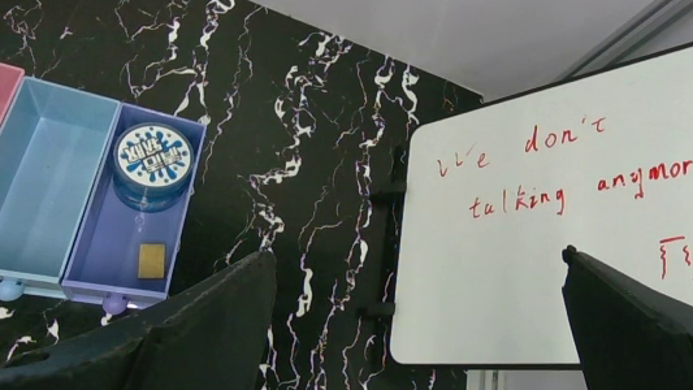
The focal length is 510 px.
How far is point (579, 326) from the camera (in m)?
0.136
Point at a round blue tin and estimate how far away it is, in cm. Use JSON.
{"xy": [151, 155], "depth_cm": 44.8}
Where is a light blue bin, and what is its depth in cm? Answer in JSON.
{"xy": [56, 131], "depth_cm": 48.1}
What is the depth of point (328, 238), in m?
0.576
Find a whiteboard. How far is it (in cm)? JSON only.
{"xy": [680, 164], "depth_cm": 44.2}
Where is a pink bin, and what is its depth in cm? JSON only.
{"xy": [9, 74], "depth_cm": 42.6}
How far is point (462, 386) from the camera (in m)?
0.589
